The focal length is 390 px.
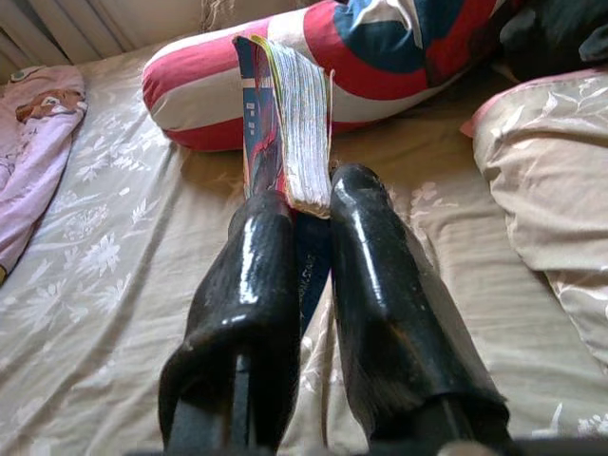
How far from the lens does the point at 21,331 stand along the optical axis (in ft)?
1.860

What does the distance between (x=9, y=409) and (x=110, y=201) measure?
37.9 cm

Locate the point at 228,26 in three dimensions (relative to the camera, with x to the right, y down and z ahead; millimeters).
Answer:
(-209, -570, 1073)

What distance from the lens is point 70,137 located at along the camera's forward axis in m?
0.924

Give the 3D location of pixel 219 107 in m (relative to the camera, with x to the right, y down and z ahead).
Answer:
(-0.136, -0.195, 0.626)

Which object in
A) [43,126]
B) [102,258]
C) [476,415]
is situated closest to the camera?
[476,415]

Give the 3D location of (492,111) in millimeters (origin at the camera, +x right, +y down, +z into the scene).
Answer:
(255, -152, 500)

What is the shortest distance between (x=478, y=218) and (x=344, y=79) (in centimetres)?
27.6

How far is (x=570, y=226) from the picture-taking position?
1.191 feet

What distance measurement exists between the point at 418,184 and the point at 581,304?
0.270 m

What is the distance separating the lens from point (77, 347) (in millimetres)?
519

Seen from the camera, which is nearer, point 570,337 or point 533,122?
point 570,337

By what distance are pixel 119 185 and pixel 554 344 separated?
2.495ft

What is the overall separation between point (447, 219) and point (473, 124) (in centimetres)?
15.1

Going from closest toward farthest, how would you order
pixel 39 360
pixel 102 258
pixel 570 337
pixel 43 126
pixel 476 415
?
pixel 476 415
pixel 570 337
pixel 39 360
pixel 102 258
pixel 43 126

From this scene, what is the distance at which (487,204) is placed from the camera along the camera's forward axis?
498 mm

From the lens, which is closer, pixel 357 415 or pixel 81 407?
pixel 357 415

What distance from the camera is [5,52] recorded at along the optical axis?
1278mm

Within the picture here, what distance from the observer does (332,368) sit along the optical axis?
41.2 cm

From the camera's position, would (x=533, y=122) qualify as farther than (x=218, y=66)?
No

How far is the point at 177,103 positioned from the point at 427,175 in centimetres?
43.5

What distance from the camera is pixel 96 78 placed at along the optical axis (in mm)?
1174

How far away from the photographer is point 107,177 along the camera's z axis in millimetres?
795
